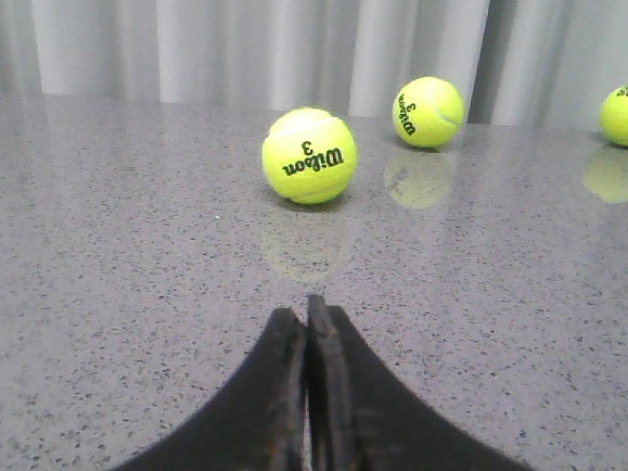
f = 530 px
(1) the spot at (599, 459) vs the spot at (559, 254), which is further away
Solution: spot at (559, 254)
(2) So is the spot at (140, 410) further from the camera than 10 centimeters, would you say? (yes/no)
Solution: yes
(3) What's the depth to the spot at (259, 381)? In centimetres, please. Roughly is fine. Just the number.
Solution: 9
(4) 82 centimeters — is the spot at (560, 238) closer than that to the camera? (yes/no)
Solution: yes
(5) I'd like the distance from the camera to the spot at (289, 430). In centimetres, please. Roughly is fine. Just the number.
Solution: 7
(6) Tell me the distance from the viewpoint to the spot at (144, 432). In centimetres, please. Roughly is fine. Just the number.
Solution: 19
